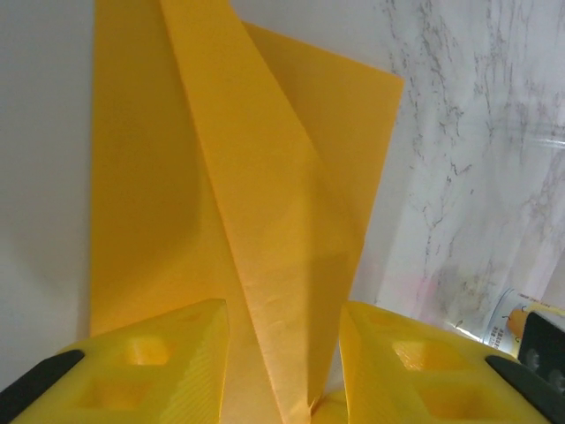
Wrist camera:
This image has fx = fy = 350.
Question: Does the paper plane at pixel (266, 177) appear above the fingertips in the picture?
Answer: Yes.

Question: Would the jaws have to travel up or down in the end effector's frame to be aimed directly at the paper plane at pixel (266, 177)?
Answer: For pointing at the paper plane at pixel (266, 177), the required vertical shift in the gripper's own frame is up.

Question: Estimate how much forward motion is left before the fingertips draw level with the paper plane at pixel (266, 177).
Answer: Along the tool axis, the paper plane at pixel (266, 177) sits beyond the tool tip by 20 millimeters.

